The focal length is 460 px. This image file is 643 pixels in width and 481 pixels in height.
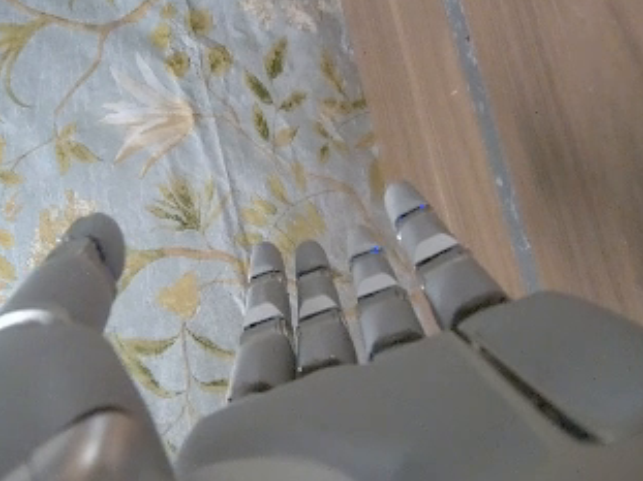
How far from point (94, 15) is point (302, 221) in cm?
32.6

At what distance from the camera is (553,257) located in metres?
0.23

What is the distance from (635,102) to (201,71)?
427 mm

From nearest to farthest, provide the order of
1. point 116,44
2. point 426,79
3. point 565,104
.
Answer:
point 565,104, point 426,79, point 116,44

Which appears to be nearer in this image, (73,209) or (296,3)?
(73,209)

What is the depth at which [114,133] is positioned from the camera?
0.47 meters

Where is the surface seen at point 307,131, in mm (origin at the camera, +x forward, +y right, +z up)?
(501, -19, 108)

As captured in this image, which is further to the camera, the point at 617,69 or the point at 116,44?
the point at 116,44

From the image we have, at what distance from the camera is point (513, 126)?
233mm

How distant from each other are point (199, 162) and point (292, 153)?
3.90 inches

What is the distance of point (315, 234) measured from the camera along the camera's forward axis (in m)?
0.48

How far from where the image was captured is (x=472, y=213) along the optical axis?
309 millimetres

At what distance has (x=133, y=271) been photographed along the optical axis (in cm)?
43.8

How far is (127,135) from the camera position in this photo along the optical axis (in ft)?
1.54

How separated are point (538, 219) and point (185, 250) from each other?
0.33 m

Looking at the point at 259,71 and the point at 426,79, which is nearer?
the point at 426,79

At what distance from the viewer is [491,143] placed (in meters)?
0.26

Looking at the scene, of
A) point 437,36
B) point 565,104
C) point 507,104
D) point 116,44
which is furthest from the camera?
point 116,44

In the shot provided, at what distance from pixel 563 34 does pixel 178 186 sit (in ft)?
1.20

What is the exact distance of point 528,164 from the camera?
0.23m

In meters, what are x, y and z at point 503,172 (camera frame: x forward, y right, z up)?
(0.255, 0.092, 0.032)

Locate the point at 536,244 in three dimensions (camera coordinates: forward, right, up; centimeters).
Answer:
(23.9, 10.2, -0.2)

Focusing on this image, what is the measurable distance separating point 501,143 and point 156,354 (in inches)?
13.36
